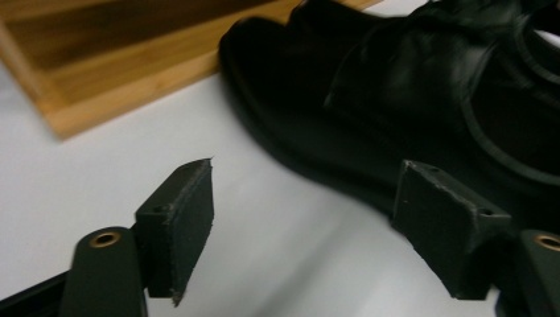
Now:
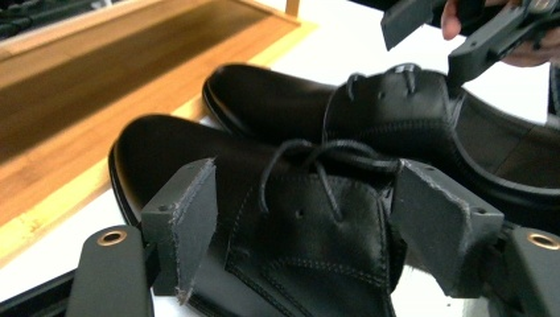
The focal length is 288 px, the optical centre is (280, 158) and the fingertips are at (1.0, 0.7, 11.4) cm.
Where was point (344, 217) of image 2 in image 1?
[432, 53]
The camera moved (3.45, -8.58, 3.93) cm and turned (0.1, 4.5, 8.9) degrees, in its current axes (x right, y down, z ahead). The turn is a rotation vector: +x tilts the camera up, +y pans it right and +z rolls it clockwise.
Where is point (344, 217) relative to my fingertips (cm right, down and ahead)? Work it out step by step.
Match in image 1: (432, 53)
Lens distortion: small
With the camera's turn undone = (432, 53) rotated by (-0.1, -4.5, -8.9) degrees = (387, 37)
Disparity in y = 37 − 217 = -180 px
Pixels from centre = 37 − 158 = -121 px
Depth = (focal length × move down − pixels from centre × move ahead) ÷ disparity = (288 × (-8.58) − (-121) × 3.93) ÷ (-180) = (-2471.04 − (-475.53)) ÷ (-180) = -1995.51 ÷ (-180) = 11.1 cm
Right of the camera = (x − centre x) × depth ÷ focal length = (344 − 280) × 11.1 ÷ 288 = 2.5 cm
Down from the camera = (y − centre y) × depth ÷ focal length = (217 − 158) × 11.1 ÷ 288 = 2.3 cm
From the fingertips = (right, down, depth) − fingertips = (2.5, 2.3, 11.1) − (1.0, 0.7, 11.4) = (1.5, 1.6, -0.3) cm
Between the fingers? maybe
